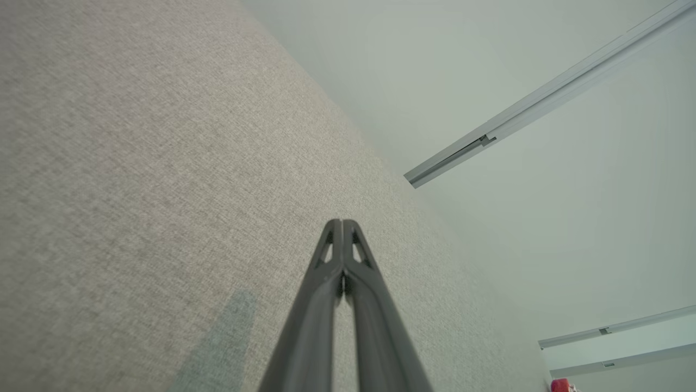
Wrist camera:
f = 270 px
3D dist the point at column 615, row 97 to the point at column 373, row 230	61 cm.
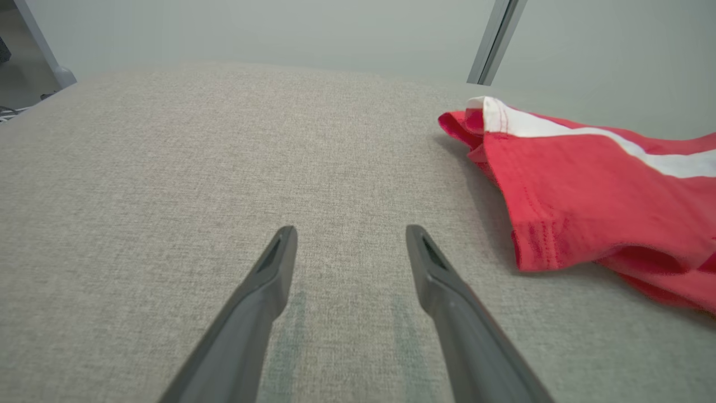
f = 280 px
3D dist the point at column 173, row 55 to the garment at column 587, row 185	72 cm.
